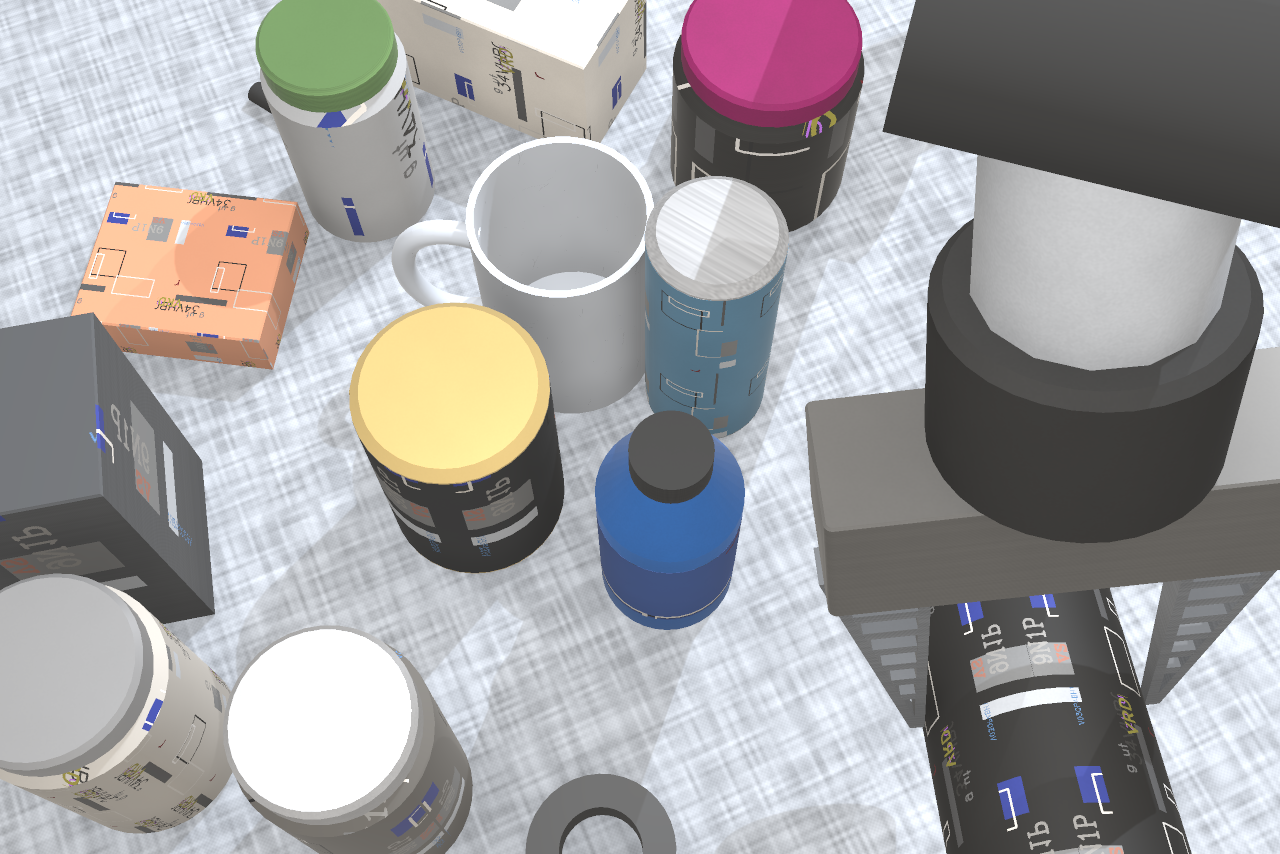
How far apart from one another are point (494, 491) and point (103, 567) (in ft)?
0.49

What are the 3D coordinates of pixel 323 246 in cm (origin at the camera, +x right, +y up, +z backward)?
(-14.9, 8.5, -67.7)

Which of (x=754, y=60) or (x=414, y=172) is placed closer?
(x=754, y=60)

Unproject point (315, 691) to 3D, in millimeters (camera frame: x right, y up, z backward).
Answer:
(-102, -83, -451)

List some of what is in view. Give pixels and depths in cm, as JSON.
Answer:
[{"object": "mug", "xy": [555, 244], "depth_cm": 64.3}]

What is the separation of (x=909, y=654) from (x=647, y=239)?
0.624 feet

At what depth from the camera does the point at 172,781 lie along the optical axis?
52.2 centimetres

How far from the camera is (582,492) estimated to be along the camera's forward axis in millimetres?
626

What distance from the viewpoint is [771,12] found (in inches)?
23.90

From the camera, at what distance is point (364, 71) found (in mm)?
576

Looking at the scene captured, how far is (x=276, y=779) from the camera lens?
0.44 metres

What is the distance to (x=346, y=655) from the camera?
45.6cm

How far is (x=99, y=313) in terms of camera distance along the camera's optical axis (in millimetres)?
631

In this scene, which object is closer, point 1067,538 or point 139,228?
point 1067,538

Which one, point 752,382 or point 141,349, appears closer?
point 752,382

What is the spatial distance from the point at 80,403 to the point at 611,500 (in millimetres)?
187

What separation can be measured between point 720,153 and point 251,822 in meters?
0.34

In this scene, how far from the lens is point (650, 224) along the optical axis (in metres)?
0.53
